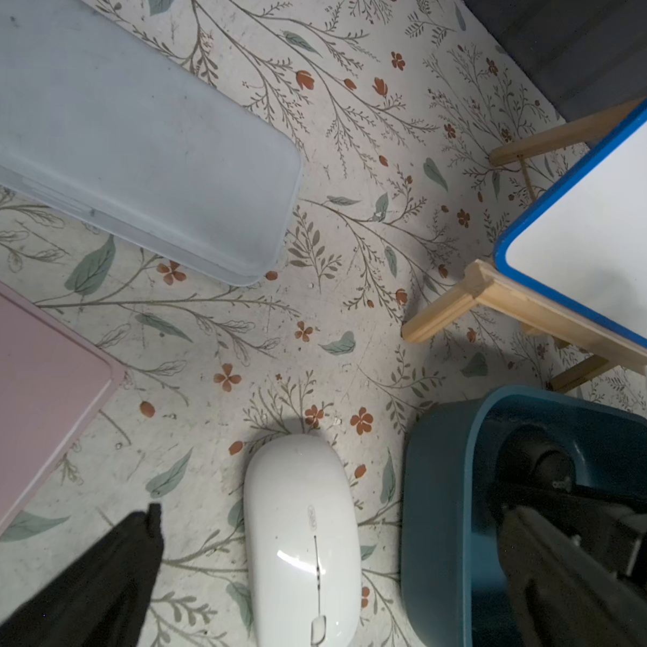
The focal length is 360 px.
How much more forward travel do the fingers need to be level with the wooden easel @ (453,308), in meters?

0.154 meters or so.

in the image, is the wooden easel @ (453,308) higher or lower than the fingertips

The wooden easel @ (453,308) is higher in the image.

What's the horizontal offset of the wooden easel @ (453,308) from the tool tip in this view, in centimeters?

For the wooden easel @ (453,308): 8.3 centimeters to the right.

